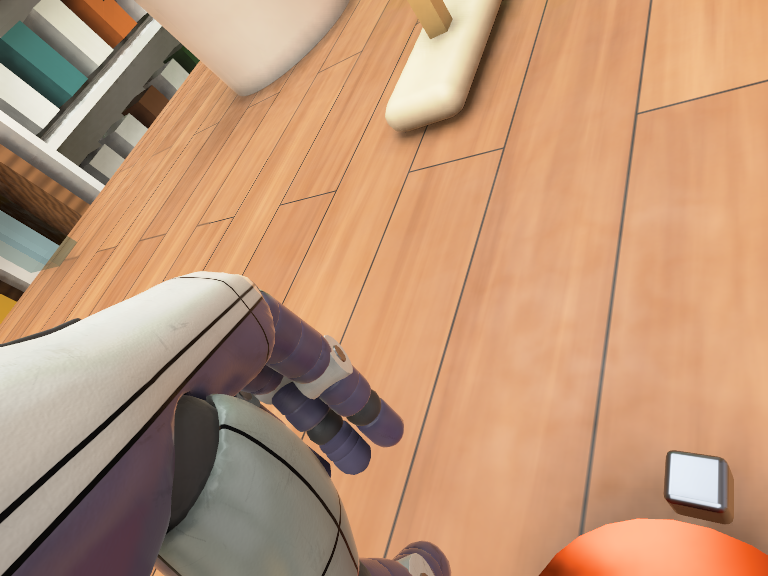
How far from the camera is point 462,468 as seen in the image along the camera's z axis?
0.295m

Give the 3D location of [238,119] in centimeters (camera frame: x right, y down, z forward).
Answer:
(-30.3, -35.0, 100.7)

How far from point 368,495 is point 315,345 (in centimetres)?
21.2

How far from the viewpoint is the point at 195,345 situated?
0.292ft

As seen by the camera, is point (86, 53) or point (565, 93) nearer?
point (565, 93)

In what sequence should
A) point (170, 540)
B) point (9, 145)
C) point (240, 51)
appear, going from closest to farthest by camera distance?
point (170, 540), point (240, 51), point (9, 145)

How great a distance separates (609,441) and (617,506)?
0.032 m

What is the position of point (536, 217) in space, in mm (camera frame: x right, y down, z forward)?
(117, -54, 373)

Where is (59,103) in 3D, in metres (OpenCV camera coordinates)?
(-1.296, -0.737, 1.934)

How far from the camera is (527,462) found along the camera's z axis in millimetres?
274

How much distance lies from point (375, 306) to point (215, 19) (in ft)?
2.520

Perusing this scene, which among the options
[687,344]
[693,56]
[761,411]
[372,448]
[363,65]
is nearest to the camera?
[761,411]

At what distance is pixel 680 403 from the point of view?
9.68 inches

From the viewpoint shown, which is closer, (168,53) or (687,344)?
(687,344)

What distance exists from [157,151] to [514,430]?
129.3 centimetres

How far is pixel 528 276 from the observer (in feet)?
1.135

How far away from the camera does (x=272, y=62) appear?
38.25 inches

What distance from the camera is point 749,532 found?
0.204 m

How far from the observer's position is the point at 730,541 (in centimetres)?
15.9

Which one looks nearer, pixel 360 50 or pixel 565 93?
pixel 565 93

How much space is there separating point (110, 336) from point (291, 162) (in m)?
0.673

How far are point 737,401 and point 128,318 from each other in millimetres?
265

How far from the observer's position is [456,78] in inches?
19.66
